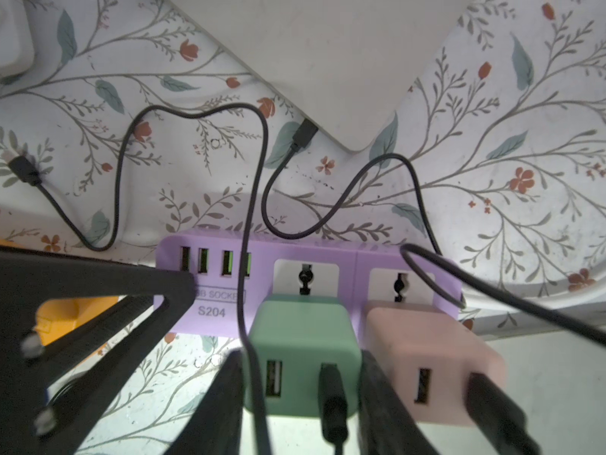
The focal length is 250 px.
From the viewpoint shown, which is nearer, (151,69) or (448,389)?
(448,389)

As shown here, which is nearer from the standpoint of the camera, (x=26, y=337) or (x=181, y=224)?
(x=26, y=337)

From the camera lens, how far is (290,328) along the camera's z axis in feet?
0.31

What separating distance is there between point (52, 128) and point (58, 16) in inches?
2.45

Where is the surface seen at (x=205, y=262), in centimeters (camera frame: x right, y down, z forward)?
(-5.1, 1.7, 13.3)

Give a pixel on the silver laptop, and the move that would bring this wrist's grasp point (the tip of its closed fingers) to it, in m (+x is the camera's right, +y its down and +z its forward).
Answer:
[325, 59], offset (0.014, -0.140, 0.051)

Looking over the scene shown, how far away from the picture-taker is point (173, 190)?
0.16 metres

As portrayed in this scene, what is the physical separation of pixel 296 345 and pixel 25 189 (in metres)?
0.19

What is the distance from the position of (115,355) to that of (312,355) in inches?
2.84

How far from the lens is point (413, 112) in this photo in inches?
6.26

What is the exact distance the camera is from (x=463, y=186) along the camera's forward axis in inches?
6.43

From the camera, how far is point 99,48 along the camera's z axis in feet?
0.49

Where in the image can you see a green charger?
(301, 335)

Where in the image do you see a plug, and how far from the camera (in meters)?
(304,136), 0.151 meters

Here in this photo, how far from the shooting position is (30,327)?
0.210 feet

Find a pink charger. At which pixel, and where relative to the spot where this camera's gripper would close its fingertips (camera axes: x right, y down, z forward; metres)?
(428, 354), offset (0.047, -0.005, -0.001)

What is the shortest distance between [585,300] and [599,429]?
74 mm

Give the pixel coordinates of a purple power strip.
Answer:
[354,252]

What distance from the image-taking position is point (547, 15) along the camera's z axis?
0.16 meters

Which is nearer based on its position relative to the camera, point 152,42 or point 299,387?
point 299,387

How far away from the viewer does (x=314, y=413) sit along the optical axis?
0.09 meters

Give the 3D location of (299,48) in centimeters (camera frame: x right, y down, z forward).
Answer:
(-0.2, -9.7, 14.6)
